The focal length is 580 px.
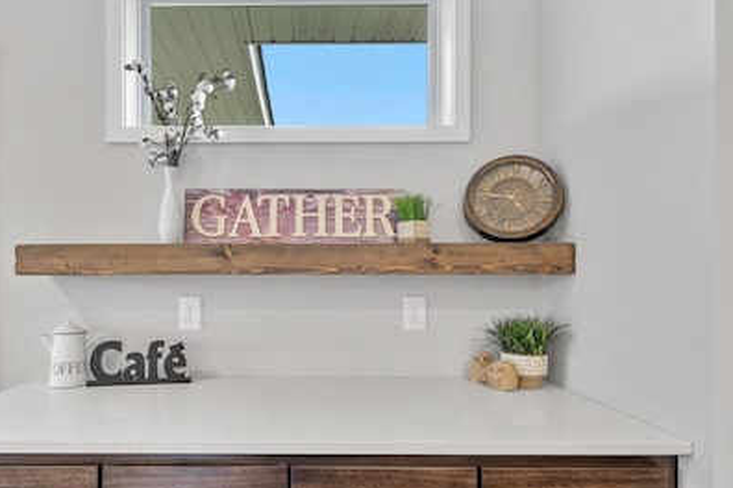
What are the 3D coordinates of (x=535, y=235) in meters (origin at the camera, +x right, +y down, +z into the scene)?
(0.53, -0.02, 1.96)

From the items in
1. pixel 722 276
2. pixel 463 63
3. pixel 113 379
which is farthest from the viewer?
pixel 463 63

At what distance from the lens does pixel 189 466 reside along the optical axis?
1.23 metres

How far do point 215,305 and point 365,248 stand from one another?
565 millimetres

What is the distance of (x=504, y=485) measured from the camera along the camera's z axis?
131cm

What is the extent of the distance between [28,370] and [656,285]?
1896 millimetres

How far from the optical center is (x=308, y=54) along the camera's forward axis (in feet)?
7.33

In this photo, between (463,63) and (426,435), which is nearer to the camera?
(426,435)

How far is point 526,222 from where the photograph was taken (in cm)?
198

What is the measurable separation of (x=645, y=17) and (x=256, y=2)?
1.30 metres

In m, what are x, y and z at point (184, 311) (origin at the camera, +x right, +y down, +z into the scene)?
(-0.64, 0.23, 1.94)

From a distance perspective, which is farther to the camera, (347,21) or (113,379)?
(347,21)

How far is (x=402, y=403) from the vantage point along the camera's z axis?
1650mm

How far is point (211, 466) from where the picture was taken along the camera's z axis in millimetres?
1238

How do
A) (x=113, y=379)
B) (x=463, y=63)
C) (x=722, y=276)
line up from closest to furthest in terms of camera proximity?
(x=722, y=276), (x=113, y=379), (x=463, y=63)

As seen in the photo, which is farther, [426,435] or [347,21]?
[347,21]

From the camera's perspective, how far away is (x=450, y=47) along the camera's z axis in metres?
2.14

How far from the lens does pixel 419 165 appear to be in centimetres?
208

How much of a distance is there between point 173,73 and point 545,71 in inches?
52.4

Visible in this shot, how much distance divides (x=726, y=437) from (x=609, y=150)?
78 centimetres

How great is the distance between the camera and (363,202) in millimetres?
2020

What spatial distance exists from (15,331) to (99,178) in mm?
602

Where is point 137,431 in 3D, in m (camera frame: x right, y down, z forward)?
(-0.53, 0.43, 1.27)
